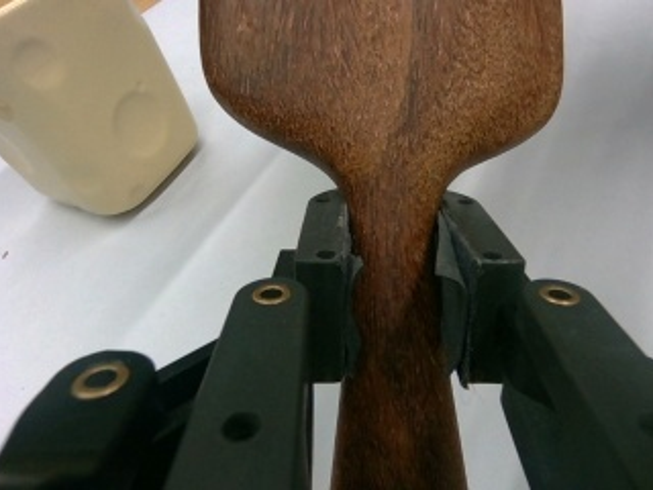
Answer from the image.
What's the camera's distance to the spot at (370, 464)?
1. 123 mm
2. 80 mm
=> 2. 80 mm
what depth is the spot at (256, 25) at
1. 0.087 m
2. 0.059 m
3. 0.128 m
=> 1. 0.087 m
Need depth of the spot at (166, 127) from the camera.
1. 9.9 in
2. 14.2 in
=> 1. 9.9 in
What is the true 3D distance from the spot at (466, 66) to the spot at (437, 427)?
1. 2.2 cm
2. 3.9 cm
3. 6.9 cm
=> 3. 6.9 cm
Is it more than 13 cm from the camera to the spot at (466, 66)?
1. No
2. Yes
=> 1. No
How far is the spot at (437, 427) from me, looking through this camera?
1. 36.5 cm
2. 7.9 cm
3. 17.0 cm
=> 2. 7.9 cm
